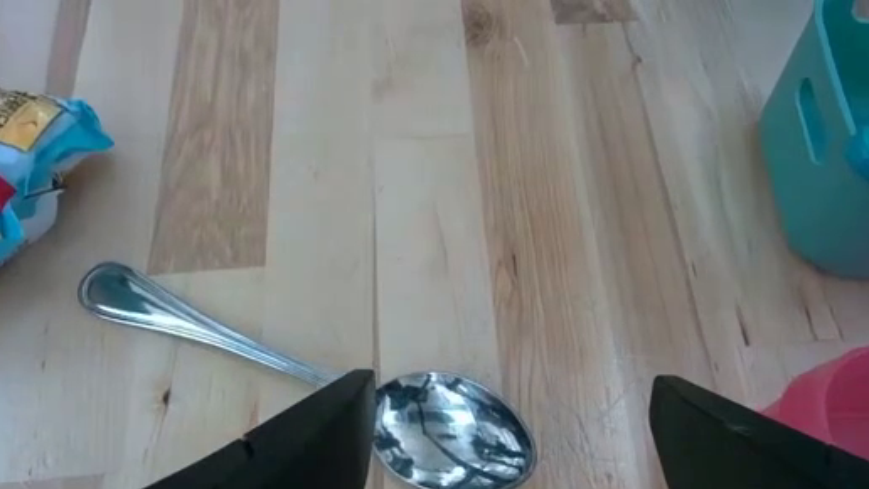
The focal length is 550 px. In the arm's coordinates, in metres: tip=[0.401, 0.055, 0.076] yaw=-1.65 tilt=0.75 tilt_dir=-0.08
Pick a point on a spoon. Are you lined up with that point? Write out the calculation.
Spoon: pixel (433, 425)
Going straight down, the gripper lands at: (499, 443)
Offset right in the image ≈ -0.021 m
Offset up in the image ≈ 0.005 m
Image right, in the arm's axes = (cos(yaw), sin(yaw)) = (cos(-1.65), sin(-1.65)) = (-0.079, -0.997)
Image up, in the arm's axes = (-sin(yaw), cos(yaw)) = (0.997, -0.079)
Move = offset right × image right + offset up × image up = -0.021 × (-0.079, -0.997) + 0.005 × (0.997, -0.079) = (0.007, 0.021) m
New position = tip + move = (0.401, 0.055) + (0.007, 0.021) = (0.408, 0.076) m
Distance to move = √(0.007² + 0.021²) = 0.022 m
Lined up (within 0.02 m)? 0.022 ≥ 0.02, so no
